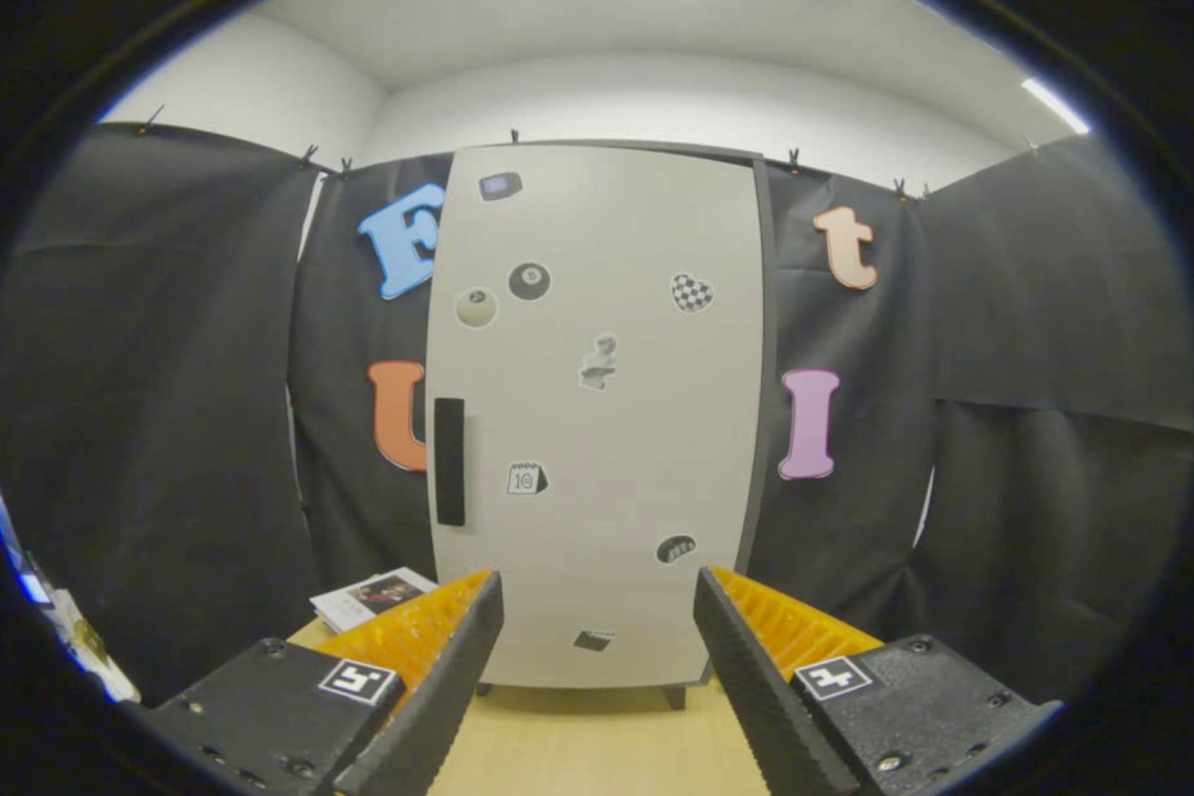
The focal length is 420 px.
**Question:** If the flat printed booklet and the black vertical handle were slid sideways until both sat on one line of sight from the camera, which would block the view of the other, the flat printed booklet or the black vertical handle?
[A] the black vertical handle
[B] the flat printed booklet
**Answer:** A

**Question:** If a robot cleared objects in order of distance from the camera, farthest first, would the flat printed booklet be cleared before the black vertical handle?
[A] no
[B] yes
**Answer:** B

